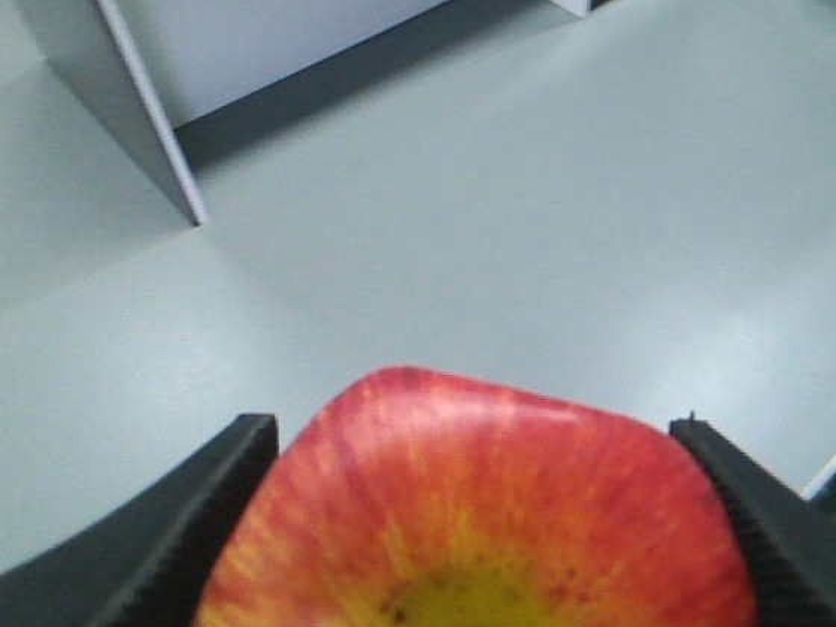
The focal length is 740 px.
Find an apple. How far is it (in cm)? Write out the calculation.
Pixel: (450, 521)
Endpoints: (244, 517), (726, 517)
Size in the image = 726 − 244 = 482 px
Actual size ≈ 6.5 cm
Depth = focal length × actual size ÷ size in the image = 740 × 6.5 ÷ 482 = 10.0 cm
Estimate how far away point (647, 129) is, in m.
1.703
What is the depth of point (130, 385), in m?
1.295
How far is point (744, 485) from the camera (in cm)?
10.4
